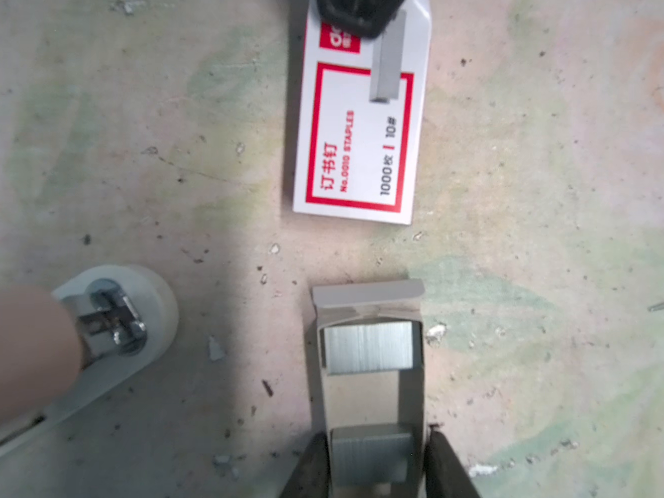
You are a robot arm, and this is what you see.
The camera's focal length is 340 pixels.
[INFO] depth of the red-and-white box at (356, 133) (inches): 3.3
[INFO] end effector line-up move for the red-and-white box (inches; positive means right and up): (-0.2, 2.9)
